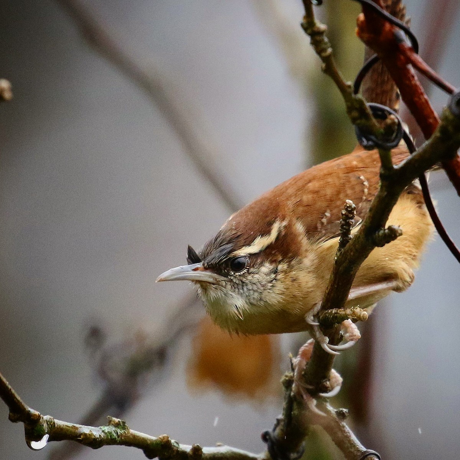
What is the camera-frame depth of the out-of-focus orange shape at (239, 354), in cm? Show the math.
Edge pixels: (189, 358), (280, 358)
Actual span parallel to the image plane ~ 2.8 cm
Span in pixels = 280 - 189 = 91 px
Focal length ~ 10590 px
Depth = focal length * actual span / span in pixels = 10590 * 2.8 / 91 = 325.8 cm
